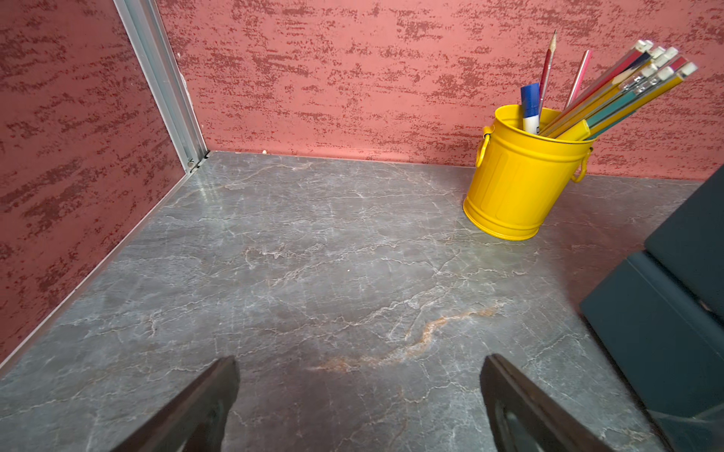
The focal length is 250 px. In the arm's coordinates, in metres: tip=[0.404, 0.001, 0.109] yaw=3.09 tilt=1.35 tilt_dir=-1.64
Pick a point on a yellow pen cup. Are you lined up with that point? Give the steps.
Yellow pen cup: at (526, 165)
Where the gripper would land if lowered vertically: (350, 442)
Gap right in the image ~ 0.165 m
Gap up in the image ~ 0.184 m
Image right, in the arm's axes = (cos(yaw), sin(yaw)) = (cos(3.09), sin(3.09)) = (-0.999, 0.052)
Image up, in the arm's axes = (-sin(yaw), cos(yaw)) = (-0.052, -0.999)
Move = gap right * image right + gap up * image up = 0.165 * (-0.999, 0.052) + 0.184 * (-0.052, -0.999) = (-0.174, -0.175) m
New position = tip + move = (0.404, 0.001) + (-0.174, -0.175) = (0.230, -0.174) m
Distance to move = sqrt((-0.174)**2 + (-0.175)**2) = 0.247 m
Lined up (within 0.02 m)? 0.247 >= 0.02, so no
